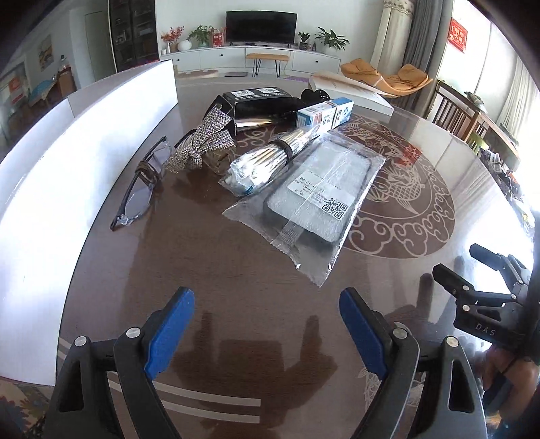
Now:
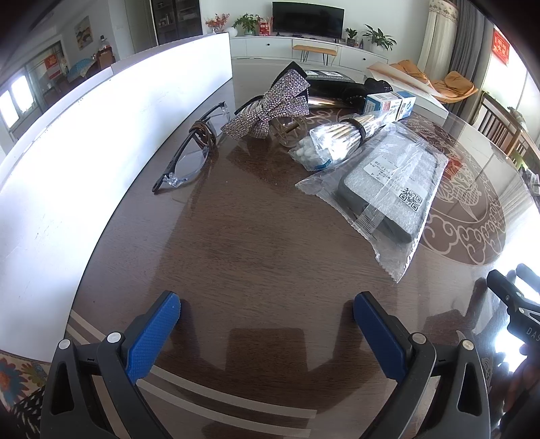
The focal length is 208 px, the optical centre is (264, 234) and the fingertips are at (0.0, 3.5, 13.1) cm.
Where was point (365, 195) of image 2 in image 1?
[285, 212]
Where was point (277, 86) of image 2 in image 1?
[204, 123]
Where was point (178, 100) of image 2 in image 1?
[125, 138]
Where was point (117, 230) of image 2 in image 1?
[86, 266]
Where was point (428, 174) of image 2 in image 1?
[357, 180]
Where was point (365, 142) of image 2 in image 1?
[292, 159]
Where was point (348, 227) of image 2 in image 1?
[268, 245]
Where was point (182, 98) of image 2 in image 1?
[129, 135]
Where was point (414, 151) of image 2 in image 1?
[343, 160]
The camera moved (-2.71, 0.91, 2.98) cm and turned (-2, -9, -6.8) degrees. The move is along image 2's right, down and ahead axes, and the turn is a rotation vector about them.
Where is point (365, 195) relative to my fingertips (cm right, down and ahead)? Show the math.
Same point in image 1: (285, 212)
Lens distortion: too large to triangulate
Estimated depth ~ 14.1 cm
Right of the camera ~ 7.5 cm
Down from the camera ~ -3.0 cm
From the fingertips = (right, down, depth) - fingertips = (7.5, -3.0, 14.1) - (0.0, 3.5, 13.1) = (7.5, -6.5, 1.0) cm
Would closing now pinch that exact spot? no
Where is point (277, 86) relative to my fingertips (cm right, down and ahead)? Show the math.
Same point in image 1: (204, 123)
Lens distortion: too large to triangulate
Estimated depth ~ 13.6 cm
Right of the camera ~ 1.0 cm
Down from the camera ~ -11.9 cm
From the fingertips = (right, down, depth) - fingertips = (1.0, -11.9, 13.6) - (0.0, 3.5, 13.1) = (1.0, -15.4, 0.5) cm
Would closing now pinch that exact spot? no
